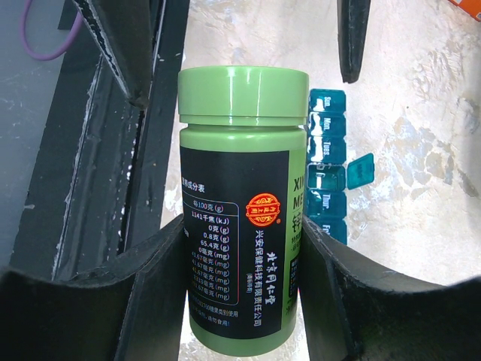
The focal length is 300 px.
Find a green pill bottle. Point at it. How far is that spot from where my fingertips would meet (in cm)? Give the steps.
Where the fingertips would meet: pixel (243, 220), depth ≈ 14.9 cm
Green pill bottle: pixel (243, 139), depth ≈ 9.5 cm
Forward = object depth − fingertip depth = 9.5 − 14.9 = -5.4 cm
Right of the fingertips ≈ 0.0 cm
Down from the fingertips ≈ -3.2 cm
Total distance = √(forward² + right² + down²) = √((-5.4)² + 0.0² + (-3.2)²) = 6.3 cm
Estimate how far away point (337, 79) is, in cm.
35.4
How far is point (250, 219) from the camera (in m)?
0.101
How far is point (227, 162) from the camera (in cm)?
9.7
